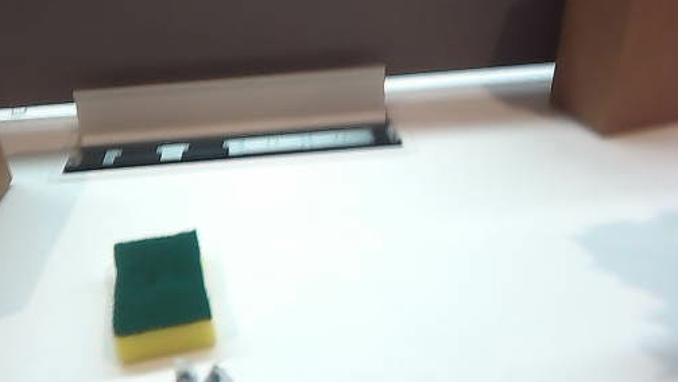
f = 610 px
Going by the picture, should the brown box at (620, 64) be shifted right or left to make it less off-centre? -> left
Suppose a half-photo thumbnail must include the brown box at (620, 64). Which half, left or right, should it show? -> right
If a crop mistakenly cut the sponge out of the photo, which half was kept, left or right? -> right
